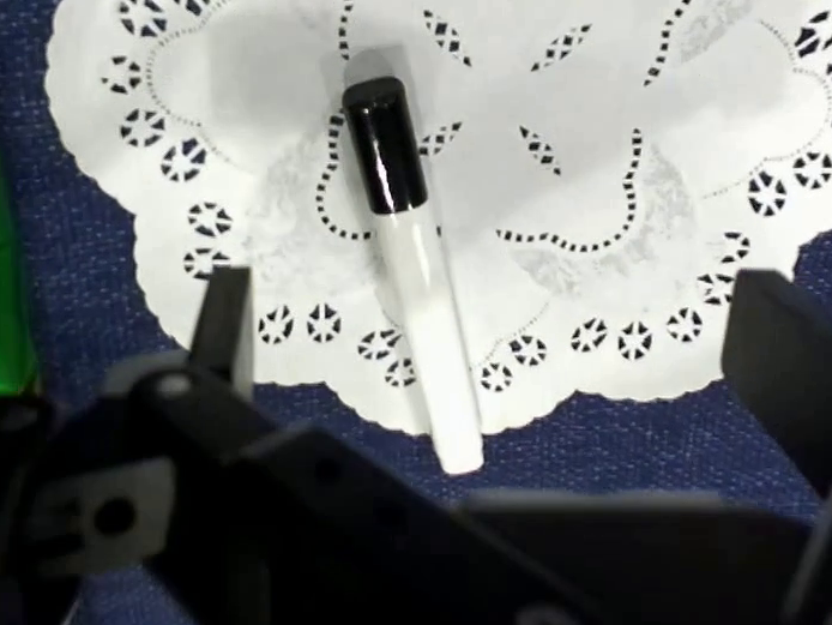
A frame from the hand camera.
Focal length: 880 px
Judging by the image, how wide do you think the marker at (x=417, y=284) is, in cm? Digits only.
1.7
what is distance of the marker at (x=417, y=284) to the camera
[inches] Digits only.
10.4
